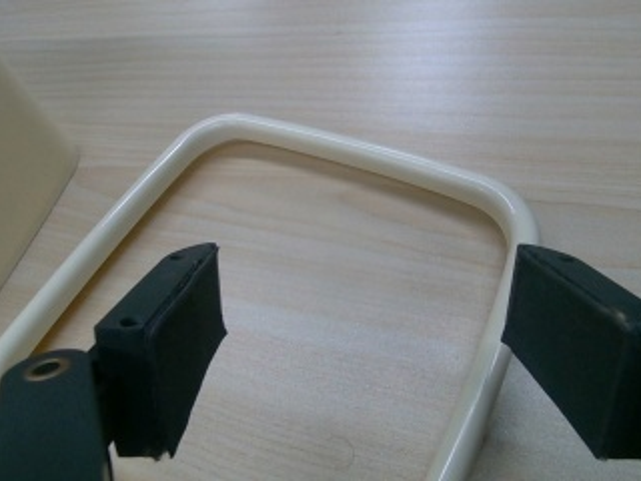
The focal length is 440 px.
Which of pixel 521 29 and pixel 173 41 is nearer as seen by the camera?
pixel 521 29

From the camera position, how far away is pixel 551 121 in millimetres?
183

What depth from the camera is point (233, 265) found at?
0.174 metres

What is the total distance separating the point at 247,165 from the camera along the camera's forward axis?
20.3cm

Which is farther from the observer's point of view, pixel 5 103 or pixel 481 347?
pixel 5 103

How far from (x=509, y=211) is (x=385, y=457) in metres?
0.092

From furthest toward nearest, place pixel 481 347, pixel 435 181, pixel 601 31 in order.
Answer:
pixel 601 31 → pixel 435 181 → pixel 481 347

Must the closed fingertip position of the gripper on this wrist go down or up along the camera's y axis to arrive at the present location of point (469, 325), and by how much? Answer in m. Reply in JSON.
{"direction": "down", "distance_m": 0.019}

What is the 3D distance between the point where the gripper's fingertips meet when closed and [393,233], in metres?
0.060

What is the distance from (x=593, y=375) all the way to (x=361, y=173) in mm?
129

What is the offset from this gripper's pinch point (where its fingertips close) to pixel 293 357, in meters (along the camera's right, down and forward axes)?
(-0.019, 0.031, 0.036)

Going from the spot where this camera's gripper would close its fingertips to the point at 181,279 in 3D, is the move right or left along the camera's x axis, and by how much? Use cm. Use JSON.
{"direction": "left", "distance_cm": 3.6}

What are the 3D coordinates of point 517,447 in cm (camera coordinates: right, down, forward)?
(5.5, 5.8, 12.1)

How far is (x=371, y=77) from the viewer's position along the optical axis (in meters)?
0.222

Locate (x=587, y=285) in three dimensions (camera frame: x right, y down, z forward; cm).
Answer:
(4.7, 0.8, 7.6)

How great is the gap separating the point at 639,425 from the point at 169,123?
0.755 feet

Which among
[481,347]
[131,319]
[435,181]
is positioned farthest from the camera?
[435,181]

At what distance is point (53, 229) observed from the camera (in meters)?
0.205

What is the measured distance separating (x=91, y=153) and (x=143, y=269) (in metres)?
0.091

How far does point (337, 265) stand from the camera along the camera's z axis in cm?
16.5

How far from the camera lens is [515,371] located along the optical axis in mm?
132

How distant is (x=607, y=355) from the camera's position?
68mm

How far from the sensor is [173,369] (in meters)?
0.073

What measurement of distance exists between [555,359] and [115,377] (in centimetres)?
7.8

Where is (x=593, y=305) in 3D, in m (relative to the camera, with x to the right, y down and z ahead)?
(0.045, 0.011, 0.072)

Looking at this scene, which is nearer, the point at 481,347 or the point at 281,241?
the point at 481,347

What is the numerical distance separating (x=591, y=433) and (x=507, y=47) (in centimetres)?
19.8
